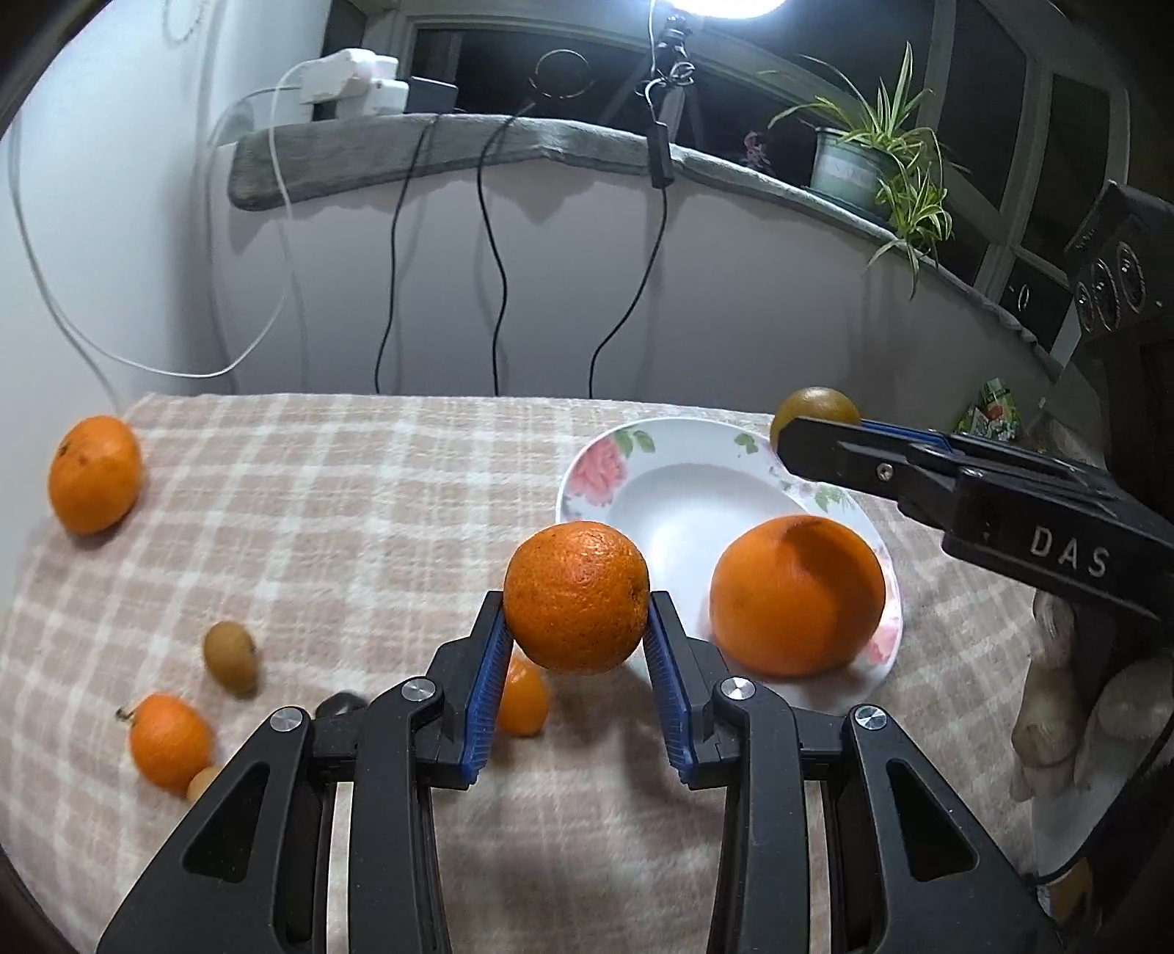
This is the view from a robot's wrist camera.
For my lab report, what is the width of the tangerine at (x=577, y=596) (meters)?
0.034 meters
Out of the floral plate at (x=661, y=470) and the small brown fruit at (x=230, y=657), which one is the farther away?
the floral plate
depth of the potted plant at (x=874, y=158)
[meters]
0.354 meters
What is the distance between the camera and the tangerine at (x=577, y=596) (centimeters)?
9.5 centimeters
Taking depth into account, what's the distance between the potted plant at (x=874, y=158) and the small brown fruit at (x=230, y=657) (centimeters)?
72.1 centimeters
